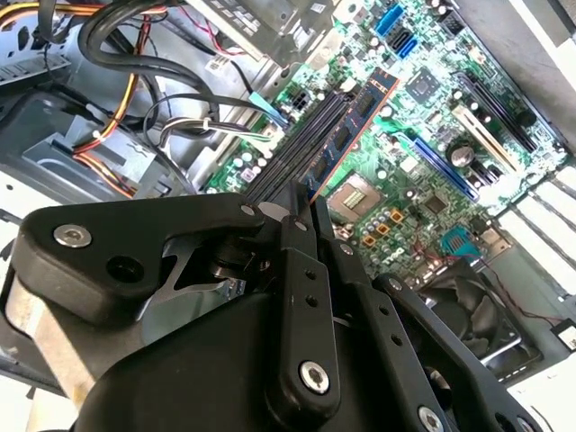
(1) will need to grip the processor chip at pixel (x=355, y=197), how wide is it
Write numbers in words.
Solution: forty-one millimetres
